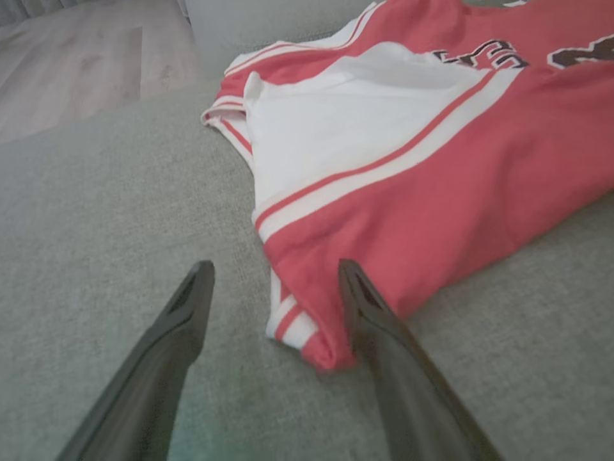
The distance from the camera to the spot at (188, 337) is 73 mm.
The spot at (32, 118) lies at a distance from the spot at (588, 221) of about 1552 mm.
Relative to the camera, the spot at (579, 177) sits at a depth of 120 mm.
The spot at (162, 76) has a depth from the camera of 1210 mm.
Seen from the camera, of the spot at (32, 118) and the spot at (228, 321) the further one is the spot at (32, 118).
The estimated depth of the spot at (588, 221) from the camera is 123 mm.
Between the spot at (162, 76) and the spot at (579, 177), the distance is 1417 mm.
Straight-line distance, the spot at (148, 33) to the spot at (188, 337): 2064 mm.
